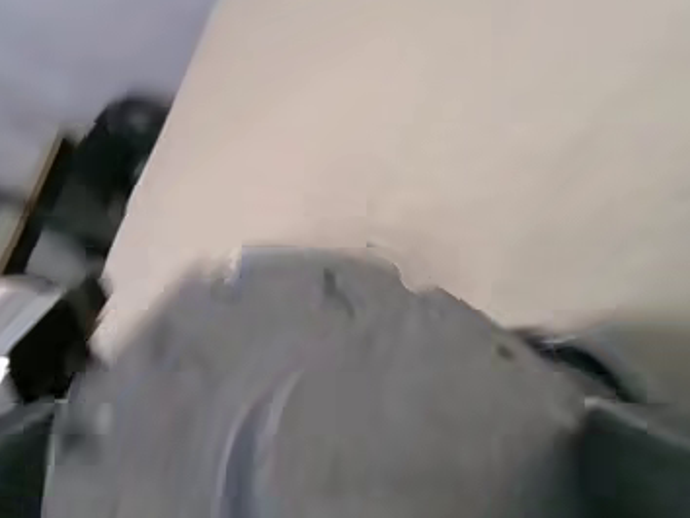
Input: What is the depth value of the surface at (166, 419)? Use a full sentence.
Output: The range from the camera to the surface at (166, 419) is 8.5 centimetres.
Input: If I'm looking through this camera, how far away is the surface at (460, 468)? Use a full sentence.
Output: The surface at (460, 468) is at a depth of 8.7 centimetres.
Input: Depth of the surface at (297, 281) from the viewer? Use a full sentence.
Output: The depth of the surface at (297, 281) is 10.0 centimetres.
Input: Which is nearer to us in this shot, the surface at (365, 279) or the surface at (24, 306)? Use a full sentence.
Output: From the camera's viewpoint, the closer of the surface at (365, 279) and the surface at (24, 306) is the surface at (365, 279).
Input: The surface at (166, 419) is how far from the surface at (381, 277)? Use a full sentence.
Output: The vector from the surface at (381, 277) to the surface at (166, 419) has a length of 3.5 centimetres.
